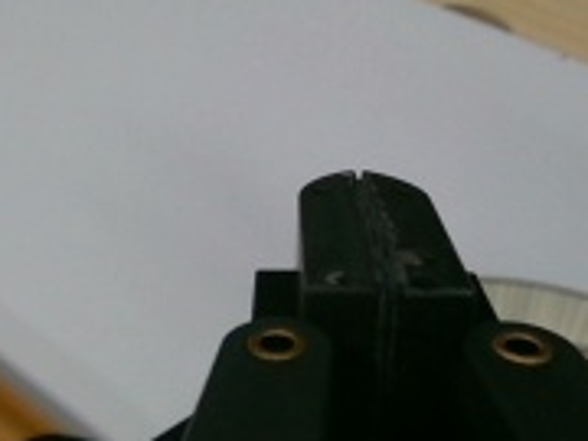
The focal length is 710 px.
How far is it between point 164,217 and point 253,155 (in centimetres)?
4.2

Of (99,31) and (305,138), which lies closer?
(305,138)

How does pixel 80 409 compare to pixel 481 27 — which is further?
pixel 481 27

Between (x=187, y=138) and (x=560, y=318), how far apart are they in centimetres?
15.1

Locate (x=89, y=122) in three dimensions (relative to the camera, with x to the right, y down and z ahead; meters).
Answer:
(-0.082, -0.040, 0.282)

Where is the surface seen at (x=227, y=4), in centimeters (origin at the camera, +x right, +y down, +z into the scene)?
(-3.1, -10.0, 32.3)

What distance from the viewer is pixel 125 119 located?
0.928 ft

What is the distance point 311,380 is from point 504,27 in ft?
1.044

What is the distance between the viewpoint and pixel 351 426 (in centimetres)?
8.1

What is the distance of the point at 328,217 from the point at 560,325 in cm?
12.3

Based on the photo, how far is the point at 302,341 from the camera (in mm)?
73

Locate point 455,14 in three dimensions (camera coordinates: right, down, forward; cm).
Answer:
(7.3, -9.4, 31.9)

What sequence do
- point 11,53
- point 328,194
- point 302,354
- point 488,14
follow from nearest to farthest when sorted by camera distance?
1. point 302,354
2. point 328,194
3. point 11,53
4. point 488,14

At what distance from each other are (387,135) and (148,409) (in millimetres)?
136

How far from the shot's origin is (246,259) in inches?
9.65

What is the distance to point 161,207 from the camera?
10.16 inches

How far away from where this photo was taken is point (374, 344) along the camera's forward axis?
3.16 inches

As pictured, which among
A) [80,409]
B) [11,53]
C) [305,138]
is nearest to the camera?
[80,409]

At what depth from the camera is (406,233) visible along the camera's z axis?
9.2cm

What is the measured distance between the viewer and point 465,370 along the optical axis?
7.1 centimetres

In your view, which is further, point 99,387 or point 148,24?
point 148,24

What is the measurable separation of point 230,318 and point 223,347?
161 millimetres

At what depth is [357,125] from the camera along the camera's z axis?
11.06 inches
